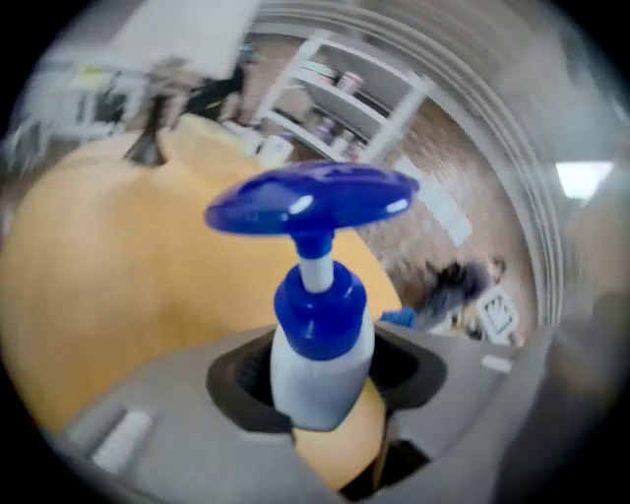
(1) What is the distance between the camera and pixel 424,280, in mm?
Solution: About 1622 millimetres from the camera.
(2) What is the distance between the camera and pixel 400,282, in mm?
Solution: About 1707 millimetres from the camera.
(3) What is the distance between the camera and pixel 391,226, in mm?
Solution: About 1554 millimetres from the camera.
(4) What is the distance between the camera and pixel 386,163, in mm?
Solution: About 1353 millimetres from the camera.
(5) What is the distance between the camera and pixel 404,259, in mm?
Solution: About 1621 millimetres from the camera.
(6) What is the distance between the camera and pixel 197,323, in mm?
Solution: About 99 millimetres from the camera.
